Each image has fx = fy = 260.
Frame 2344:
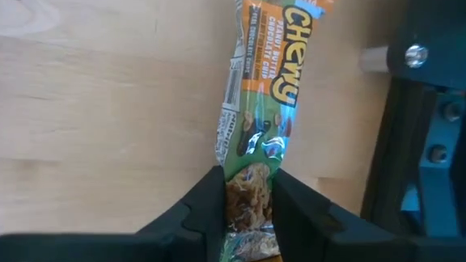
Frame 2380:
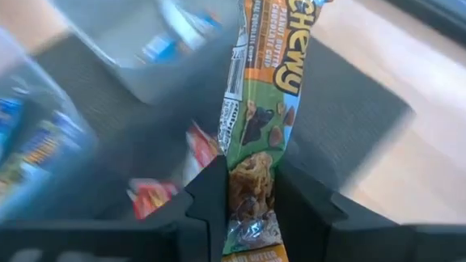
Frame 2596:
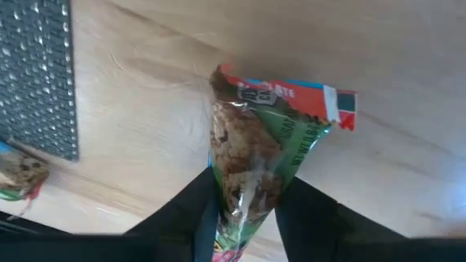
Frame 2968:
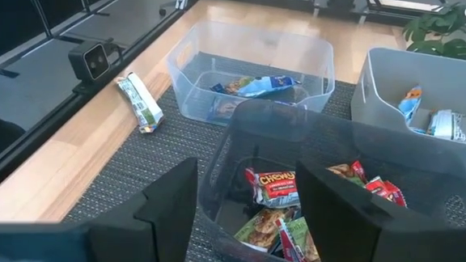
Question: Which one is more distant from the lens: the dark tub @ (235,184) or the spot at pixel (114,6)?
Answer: The spot at pixel (114,6).

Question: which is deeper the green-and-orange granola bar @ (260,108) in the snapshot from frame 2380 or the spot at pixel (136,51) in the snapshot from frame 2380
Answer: The spot at pixel (136,51) in the snapshot from frame 2380.

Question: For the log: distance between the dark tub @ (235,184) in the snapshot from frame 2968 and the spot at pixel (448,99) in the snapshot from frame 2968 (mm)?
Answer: 331mm.

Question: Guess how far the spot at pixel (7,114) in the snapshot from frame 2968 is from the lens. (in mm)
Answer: 1415mm.

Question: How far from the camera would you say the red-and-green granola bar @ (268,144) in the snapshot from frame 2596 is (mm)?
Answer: 75mm.

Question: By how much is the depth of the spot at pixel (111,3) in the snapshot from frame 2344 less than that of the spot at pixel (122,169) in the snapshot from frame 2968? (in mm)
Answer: 190mm.

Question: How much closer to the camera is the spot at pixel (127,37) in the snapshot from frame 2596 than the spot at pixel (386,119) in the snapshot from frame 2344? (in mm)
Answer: 42mm.

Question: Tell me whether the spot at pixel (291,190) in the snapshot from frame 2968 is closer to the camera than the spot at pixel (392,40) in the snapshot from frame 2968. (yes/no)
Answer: Yes.

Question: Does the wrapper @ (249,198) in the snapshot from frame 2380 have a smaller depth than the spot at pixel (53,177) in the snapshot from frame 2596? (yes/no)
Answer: Yes.

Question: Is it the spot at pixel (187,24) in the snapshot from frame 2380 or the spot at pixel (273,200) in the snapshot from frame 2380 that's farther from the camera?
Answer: The spot at pixel (187,24) in the snapshot from frame 2380.

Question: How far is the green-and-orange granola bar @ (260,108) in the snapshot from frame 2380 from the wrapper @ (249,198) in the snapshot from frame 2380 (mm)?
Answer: 33mm.

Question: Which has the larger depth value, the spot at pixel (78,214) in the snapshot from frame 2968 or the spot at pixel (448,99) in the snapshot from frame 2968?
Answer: The spot at pixel (448,99) in the snapshot from frame 2968.

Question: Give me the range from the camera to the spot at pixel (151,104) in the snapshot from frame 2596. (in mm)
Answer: 110mm.

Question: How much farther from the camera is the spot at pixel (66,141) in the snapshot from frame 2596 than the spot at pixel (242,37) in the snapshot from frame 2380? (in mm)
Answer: 38mm.

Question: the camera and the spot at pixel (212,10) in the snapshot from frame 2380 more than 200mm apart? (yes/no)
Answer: Yes.

